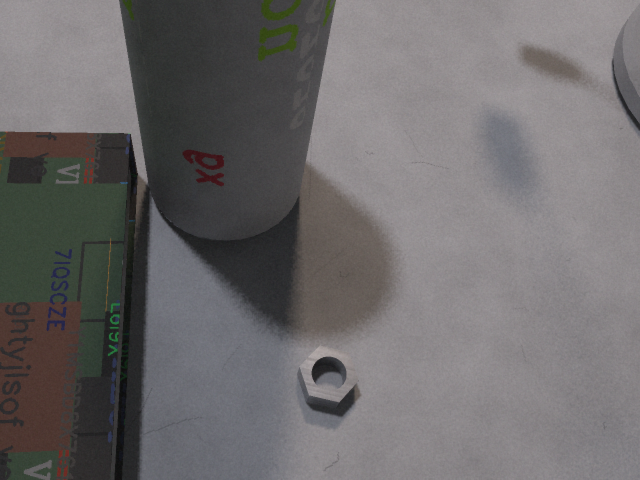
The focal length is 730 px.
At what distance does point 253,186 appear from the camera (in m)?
0.21

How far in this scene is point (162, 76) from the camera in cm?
17.6

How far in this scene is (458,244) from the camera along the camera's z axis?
0.843ft

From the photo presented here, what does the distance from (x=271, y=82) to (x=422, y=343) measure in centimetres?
10.5

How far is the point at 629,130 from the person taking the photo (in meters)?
0.29

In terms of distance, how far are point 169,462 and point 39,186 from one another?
0.09 metres

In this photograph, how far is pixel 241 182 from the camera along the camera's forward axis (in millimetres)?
211

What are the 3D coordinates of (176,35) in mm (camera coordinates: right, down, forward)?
(-32, -45, 160)

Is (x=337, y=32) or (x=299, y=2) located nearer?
(x=299, y=2)

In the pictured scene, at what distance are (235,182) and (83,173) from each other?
0.05 m

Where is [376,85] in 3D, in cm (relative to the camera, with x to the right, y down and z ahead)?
(2.2, -6.1, 28.6)

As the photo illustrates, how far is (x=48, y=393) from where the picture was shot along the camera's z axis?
0.19 m

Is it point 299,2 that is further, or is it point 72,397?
point 72,397

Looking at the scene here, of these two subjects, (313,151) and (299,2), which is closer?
(299,2)

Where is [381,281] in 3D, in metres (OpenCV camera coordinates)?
(0.021, 0.014, 0.247)

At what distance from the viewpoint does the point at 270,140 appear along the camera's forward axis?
0.20 m

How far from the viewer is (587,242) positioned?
26.4 centimetres

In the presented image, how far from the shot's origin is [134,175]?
0.826 feet

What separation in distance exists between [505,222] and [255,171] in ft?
0.34

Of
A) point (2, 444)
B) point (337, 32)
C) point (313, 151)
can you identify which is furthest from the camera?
point (337, 32)

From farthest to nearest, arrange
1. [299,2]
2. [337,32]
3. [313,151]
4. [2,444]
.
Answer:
[337,32] → [313,151] → [2,444] → [299,2]

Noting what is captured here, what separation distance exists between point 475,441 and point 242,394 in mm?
73
